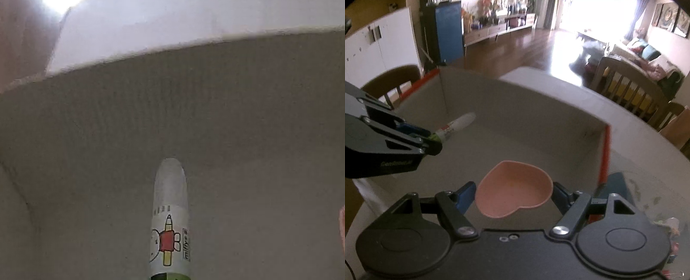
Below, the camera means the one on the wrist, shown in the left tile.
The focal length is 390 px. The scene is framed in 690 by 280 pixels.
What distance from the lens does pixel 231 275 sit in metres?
0.23

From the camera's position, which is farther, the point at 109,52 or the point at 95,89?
the point at 109,52

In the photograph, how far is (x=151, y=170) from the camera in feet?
0.88

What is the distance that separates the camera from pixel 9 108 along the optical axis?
0.20 metres

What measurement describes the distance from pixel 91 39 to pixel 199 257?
24.6 cm

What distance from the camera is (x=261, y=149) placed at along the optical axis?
27.9 centimetres

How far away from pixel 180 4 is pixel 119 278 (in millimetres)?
301

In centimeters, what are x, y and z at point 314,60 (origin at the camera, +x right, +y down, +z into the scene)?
(8.4, -5.0, 22.3)

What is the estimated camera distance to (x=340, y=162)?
28.1 centimetres

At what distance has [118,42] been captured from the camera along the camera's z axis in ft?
1.24

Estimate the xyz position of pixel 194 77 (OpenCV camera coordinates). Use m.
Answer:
(0.012, -0.034, 0.215)

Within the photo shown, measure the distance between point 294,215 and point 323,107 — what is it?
77 millimetres

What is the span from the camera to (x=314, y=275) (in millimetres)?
228

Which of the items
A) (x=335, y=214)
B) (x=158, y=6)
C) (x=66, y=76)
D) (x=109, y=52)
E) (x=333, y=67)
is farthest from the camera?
(x=158, y=6)

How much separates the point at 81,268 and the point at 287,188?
5.91 inches

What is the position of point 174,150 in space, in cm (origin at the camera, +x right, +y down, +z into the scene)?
(0.2, 0.7, 25.7)

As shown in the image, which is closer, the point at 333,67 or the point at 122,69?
the point at 122,69

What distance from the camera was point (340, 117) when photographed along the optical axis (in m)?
0.27

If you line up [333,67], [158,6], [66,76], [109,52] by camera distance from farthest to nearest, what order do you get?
[158,6]
[109,52]
[333,67]
[66,76]

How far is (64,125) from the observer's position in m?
0.22

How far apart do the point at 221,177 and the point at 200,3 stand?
229mm

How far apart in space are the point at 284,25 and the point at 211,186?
216 millimetres

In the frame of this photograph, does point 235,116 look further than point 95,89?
Yes
